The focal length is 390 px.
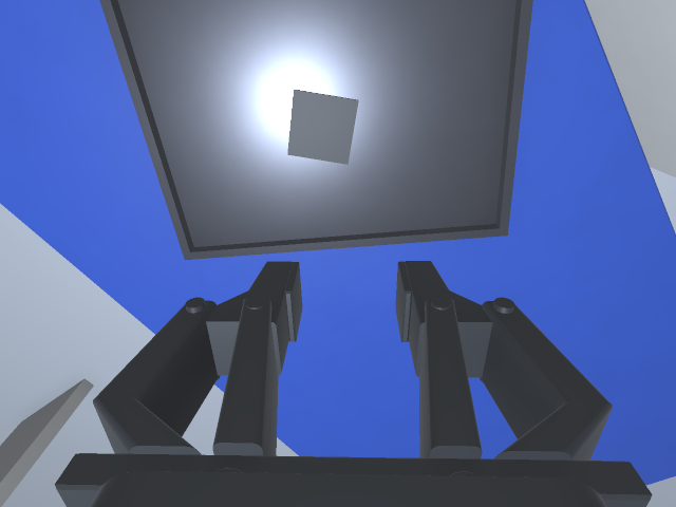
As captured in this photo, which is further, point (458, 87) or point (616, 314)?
point (616, 314)

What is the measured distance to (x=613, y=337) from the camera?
1.402 feet

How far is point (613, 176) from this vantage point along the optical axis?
13.58 inches

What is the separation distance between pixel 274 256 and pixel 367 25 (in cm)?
21.8

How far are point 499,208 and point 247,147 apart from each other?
23.1cm

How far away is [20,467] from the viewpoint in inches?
53.52

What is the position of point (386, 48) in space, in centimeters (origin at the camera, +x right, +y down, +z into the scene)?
(3.7, -15.8, 30.2)

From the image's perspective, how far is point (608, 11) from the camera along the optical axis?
81.2cm

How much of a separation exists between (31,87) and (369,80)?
0.924 feet

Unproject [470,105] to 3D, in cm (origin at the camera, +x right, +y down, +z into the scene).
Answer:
(10.8, -12.1, 31.9)

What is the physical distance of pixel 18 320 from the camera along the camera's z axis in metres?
1.563

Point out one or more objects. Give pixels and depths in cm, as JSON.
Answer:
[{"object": "tile", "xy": [321, 126], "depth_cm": 32.8}, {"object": "tray", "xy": [364, 51], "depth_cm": 30.3}]

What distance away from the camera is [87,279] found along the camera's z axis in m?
1.457

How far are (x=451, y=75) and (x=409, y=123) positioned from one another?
0.154ft

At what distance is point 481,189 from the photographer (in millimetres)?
352

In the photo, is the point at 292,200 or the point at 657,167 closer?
the point at 292,200

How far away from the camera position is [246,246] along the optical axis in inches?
14.93

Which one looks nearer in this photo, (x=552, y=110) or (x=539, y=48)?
(x=539, y=48)
